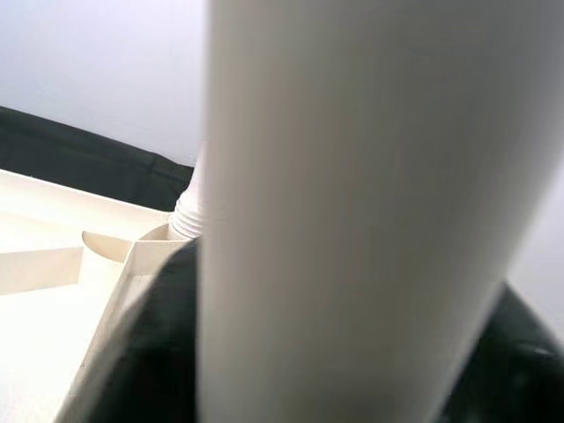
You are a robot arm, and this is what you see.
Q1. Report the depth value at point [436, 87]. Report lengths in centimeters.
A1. 4.2 centimeters

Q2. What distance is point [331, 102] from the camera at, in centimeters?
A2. 4.1 centimeters

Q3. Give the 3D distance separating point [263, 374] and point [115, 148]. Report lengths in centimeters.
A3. 43.7 centimeters

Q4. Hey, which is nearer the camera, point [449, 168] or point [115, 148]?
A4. point [449, 168]

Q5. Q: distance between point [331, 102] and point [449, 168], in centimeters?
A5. 1.8 centimeters

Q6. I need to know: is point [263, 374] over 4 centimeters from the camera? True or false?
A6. true

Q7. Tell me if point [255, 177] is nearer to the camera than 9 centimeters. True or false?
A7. true

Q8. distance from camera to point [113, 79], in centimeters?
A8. 41.0 centimeters

